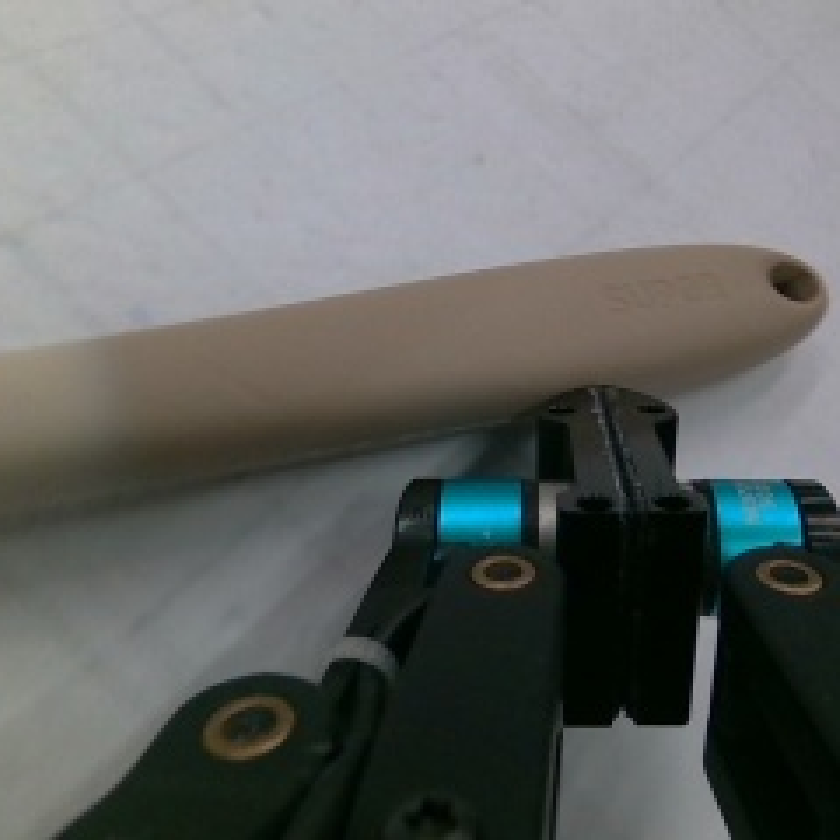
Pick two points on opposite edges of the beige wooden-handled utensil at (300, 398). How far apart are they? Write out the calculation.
Physical size ≈ 1.6 cm
Endpoints: (283, 309), (311, 456)
Size in the image = √((311 − 283)² + (456 − 309)²) = 150 px
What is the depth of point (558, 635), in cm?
6.2
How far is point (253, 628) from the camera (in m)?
0.088
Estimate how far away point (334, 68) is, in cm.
13.2
